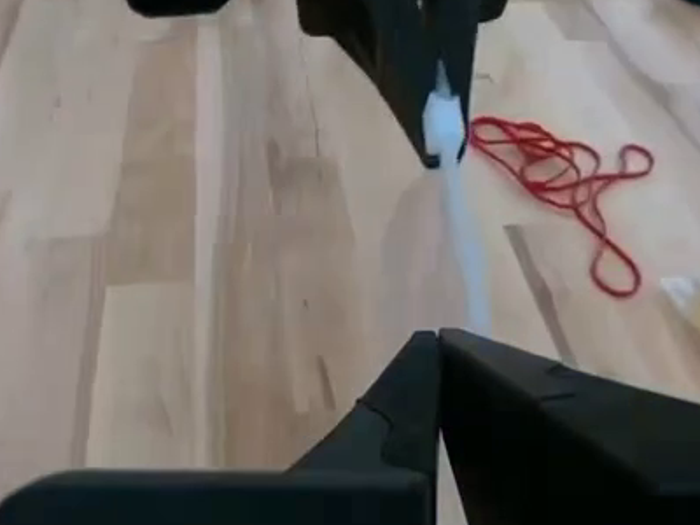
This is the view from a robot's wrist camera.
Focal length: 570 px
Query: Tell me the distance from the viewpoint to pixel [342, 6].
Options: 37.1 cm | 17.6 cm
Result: 17.6 cm
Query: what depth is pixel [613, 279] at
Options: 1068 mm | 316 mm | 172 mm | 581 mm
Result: 316 mm
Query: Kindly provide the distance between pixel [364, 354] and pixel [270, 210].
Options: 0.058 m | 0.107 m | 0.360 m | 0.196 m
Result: 0.107 m
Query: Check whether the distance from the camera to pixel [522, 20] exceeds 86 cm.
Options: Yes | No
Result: No
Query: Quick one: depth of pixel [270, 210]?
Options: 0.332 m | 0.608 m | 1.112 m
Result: 0.332 m
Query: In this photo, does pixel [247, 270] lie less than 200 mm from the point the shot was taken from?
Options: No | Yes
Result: No
